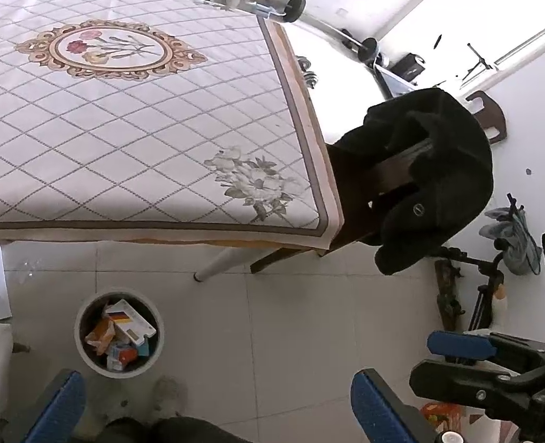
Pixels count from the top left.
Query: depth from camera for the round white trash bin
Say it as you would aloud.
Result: seventy-six centimetres
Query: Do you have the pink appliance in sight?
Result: no
